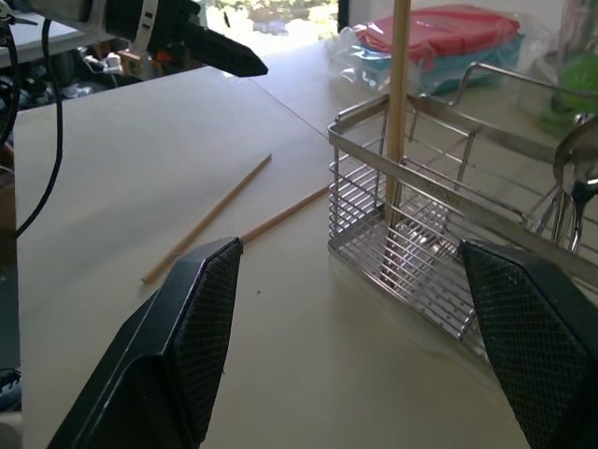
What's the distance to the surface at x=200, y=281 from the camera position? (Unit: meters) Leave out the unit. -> 0.071
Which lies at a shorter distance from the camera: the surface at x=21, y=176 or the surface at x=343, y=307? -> surface at x=343, y=307
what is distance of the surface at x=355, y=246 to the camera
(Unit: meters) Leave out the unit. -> 0.342
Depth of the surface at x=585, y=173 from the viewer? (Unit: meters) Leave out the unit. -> 0.210
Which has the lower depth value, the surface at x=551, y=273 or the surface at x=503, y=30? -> surface at x=551, y=273
